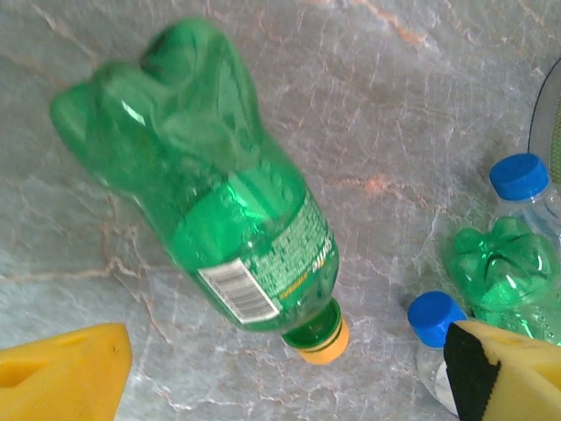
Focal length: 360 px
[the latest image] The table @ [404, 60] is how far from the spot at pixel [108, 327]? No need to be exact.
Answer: Roughly 224 mm.
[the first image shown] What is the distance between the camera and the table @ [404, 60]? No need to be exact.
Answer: Roughly 230 mm.
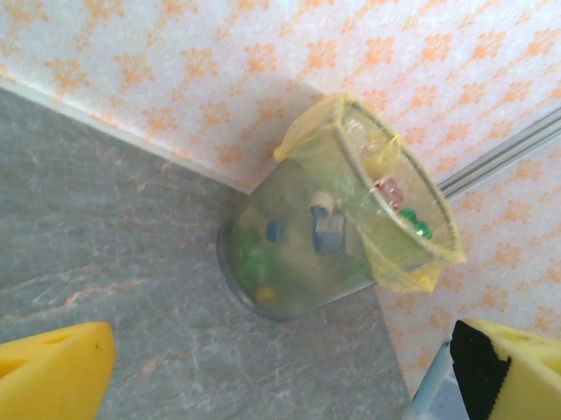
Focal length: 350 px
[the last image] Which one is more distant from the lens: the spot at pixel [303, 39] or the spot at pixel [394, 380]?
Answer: The spot at pixel [394, 380].
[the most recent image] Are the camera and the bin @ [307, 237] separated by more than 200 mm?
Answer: Yes.
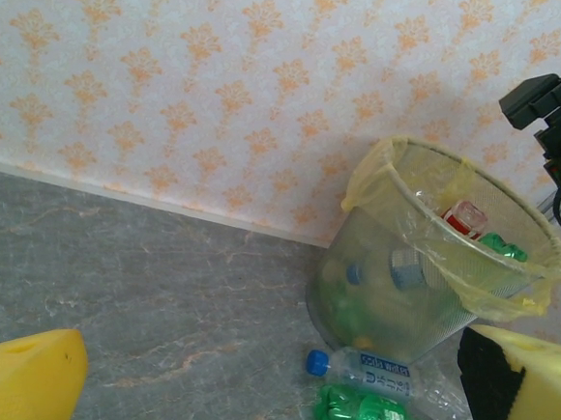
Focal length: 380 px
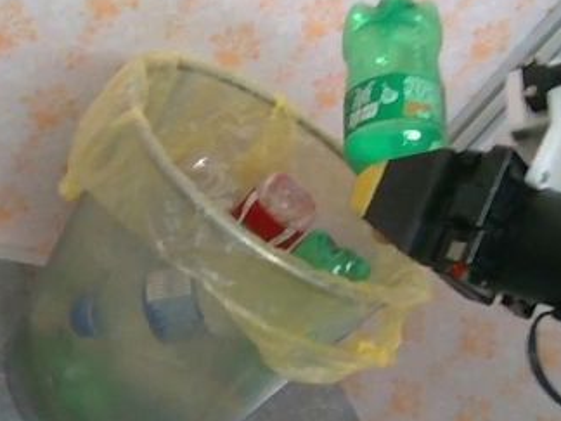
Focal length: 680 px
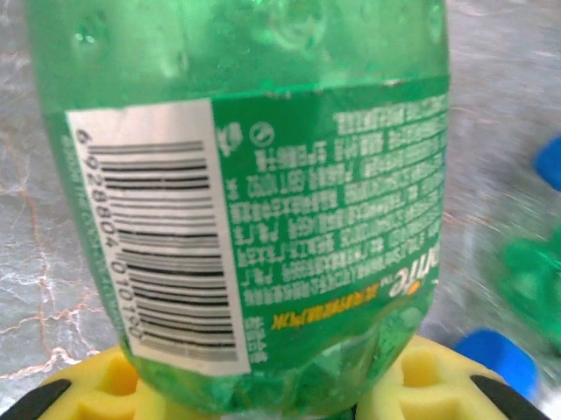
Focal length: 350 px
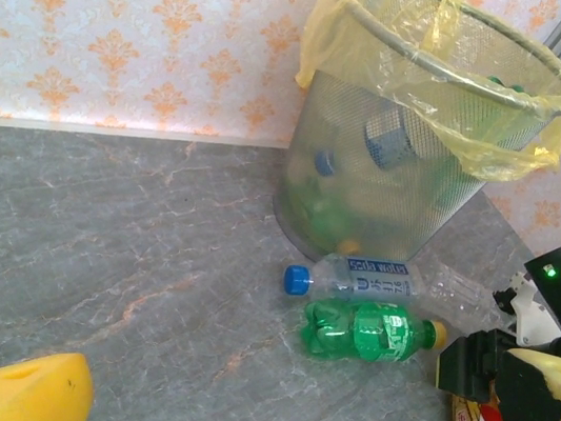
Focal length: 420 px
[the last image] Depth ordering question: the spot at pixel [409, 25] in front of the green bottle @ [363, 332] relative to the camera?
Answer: No.
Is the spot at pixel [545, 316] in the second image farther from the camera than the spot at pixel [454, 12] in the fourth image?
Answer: No.
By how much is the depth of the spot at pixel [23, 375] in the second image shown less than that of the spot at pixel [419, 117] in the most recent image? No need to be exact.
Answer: 275 mm.
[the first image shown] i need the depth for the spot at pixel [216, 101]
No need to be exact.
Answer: Roughly 109 mm.
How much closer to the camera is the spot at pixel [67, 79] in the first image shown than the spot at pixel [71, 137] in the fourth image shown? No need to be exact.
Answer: 523 mm.
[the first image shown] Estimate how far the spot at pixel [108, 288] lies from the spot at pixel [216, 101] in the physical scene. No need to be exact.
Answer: Roughly 96 mm.
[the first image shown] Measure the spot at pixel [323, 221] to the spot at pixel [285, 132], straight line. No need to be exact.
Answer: Roughly 68 mm.
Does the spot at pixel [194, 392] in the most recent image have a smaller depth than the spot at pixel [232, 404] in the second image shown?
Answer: Yes.
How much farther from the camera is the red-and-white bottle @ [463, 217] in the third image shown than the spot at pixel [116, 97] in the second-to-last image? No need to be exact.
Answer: 534 mm.
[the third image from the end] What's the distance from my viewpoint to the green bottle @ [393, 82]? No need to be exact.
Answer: Roughly 430 mm.
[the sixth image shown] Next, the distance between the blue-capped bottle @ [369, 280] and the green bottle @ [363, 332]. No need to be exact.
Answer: Roughly 66 mm.
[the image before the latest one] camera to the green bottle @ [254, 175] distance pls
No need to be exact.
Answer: Roughly 42 mm.
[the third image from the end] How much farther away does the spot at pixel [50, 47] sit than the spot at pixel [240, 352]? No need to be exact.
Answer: Roughly 132 mm.
